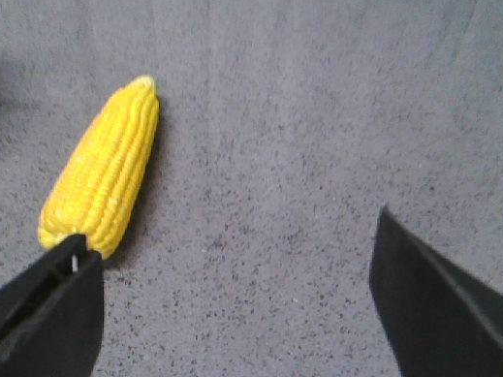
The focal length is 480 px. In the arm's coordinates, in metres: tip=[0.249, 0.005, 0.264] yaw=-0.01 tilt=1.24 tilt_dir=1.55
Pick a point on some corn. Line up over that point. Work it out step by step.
Corn: at (107, 169)
Going straight down, the gripper lands: below the picture
Gap right in the picture ≈ -0.078 m
Gap up in the picture ≈ 0.150 m
Picture right, in the arm's axes = (cos(yaw), sin(yaw)) = (cos(-0.01), sin(-0.01)) = (1.000, -0.010)
Picture up, in the arm's axes = (-sin(yaw), cos(yaw)) = (0.010, 1.000)
Move = gap right × picture right + gap up × picture up = -0.078 × (1.000, -0.010) + 0.150 × (0.010, 1.000) = (-0.076, 0.151) m
Target = tip + move = (0.249, 0.005) + (-0.076, 0.151) = (0.173, 0.156) m
Distance to move = √((-0.076)² + 0.151²) = 0.169 m
Already lined up (within 0.02 m)? 0.169 ≥ 0.02, so no
